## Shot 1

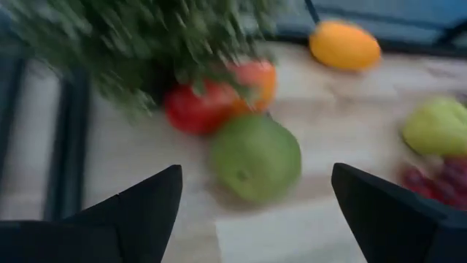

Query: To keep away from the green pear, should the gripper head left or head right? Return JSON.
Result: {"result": "left"}
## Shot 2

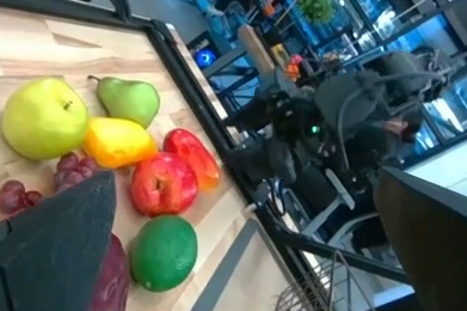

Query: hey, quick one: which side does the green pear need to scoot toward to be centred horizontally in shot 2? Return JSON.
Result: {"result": "right"}
